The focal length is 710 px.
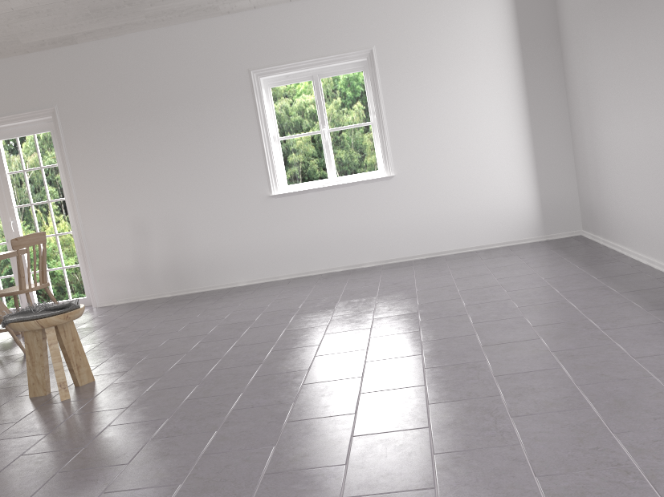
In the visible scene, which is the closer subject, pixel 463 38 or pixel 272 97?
pixel 463 38

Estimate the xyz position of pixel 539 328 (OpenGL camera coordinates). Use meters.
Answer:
(1.12, -0.43, -3.83)

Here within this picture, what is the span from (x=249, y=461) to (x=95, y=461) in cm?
72

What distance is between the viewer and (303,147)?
721 centimetres

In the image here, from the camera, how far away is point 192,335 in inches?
204

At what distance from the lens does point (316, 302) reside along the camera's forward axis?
5.64 m

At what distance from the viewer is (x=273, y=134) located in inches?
283

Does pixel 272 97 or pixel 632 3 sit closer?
pixel 632 3

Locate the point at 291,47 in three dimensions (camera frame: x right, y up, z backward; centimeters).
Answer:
(-39, 194, -689)

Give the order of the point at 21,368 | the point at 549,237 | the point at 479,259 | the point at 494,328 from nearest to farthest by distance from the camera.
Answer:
the point at 494,328
the point at 21,368
the point at 479,259
the point at 549,237

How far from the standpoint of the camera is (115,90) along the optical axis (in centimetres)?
711

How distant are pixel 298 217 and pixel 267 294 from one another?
3.34 feet

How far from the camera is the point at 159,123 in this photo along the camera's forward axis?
7.11 m

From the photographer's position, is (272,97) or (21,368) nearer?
(21,368)

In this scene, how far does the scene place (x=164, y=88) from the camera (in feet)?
23.2

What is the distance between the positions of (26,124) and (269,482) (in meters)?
6.19

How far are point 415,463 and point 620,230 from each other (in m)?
3.85

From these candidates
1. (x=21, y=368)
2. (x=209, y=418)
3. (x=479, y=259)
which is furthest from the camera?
(x=479, y=259)

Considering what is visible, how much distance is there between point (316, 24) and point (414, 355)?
417 cm

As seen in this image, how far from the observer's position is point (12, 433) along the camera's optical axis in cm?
352

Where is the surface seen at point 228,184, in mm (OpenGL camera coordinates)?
(-1034, 637, -7124)

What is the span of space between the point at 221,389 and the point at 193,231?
3.74 m

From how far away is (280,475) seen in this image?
2.50 m
